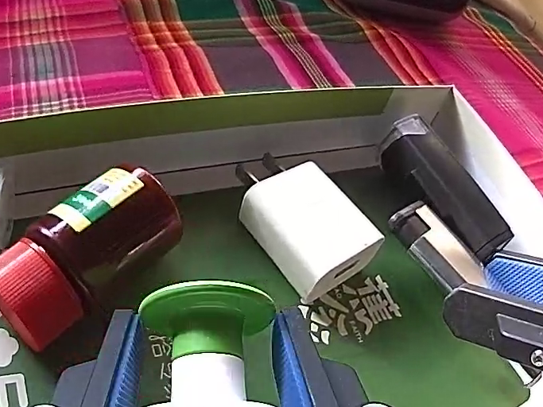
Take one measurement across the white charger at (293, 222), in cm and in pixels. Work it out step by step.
Real size ≈ 3.3 cm
Edges: (262, 247), (339, 188)
Size in pixels = √((339 − 262)² + (247 − 188)²) = 97 px
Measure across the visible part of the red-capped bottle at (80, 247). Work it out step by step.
Real size ≈ 2.7 cm
Edges: (51, 209), (111, 289)
Size in pixels = √((111 − 51)² + (289 − 209)²) = 100 px
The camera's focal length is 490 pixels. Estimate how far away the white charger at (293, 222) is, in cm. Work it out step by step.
Distance from the camera = focal length × real size ÷ size in pixels = 490 × 3.3 ÷ 97 = 16.7 cm
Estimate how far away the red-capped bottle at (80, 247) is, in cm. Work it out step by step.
Distance from the camera = focal length × real size ÷ size in pixels = 490 × 2.7 ÷ 100 = 13.2 cm
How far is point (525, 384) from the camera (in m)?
0.146
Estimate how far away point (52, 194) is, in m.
0.167
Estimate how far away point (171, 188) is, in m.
0.178
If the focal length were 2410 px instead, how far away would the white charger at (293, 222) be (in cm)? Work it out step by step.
Distance from the camera = focal length × real size ÷ size in pixels = 2410 × 3.3 ÷ 97 = 82.0 cm
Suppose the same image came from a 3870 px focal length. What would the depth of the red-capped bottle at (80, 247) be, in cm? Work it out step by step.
Distance from the camera = focal length × real size ÷ size in pixels = 3870 × 2.7 ÷ 100 = 104.5 cm
